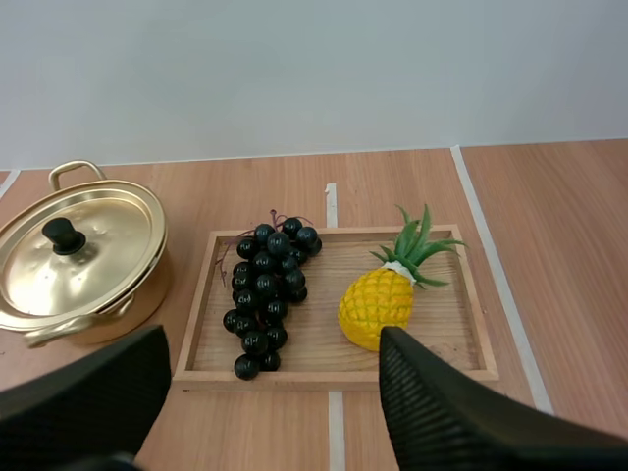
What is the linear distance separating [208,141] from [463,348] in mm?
388

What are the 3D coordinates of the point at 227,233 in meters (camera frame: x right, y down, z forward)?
(-0.097, -0.007, 0.405)

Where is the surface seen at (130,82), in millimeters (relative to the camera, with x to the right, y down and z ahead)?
(-215, -179, 431)

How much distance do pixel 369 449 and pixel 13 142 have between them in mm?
572

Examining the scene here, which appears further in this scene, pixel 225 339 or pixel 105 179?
pixel 105 179

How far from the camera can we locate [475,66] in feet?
1.346

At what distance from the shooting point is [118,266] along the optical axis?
328 mm

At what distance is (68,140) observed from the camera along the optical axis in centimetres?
49.8

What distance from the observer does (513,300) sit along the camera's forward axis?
1.173 feet

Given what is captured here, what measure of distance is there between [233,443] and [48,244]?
24.3 centimetres

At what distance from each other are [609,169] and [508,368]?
0.300 metres

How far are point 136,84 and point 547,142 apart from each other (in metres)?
0.510

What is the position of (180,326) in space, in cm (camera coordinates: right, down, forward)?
(-13.4, 8.5, 36.8)

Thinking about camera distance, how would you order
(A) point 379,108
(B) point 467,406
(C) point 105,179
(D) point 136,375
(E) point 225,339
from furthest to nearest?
(A) point 379,108
(C) point 105,179
(E) point 225,339
(D) point 136,375
(B) point 467,406

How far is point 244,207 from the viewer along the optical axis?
0.460 m

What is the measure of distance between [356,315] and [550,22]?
1.148 ft

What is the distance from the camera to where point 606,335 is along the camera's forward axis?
0.330 m

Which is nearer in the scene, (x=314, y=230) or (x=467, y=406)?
(x=467, y=406)

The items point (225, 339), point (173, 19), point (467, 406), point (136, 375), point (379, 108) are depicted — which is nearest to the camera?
point (467, 406)

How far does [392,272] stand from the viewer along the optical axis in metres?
0.316

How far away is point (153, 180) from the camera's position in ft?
1.652

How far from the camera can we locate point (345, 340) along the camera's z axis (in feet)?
1.108

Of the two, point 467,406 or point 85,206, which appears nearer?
point 467,406
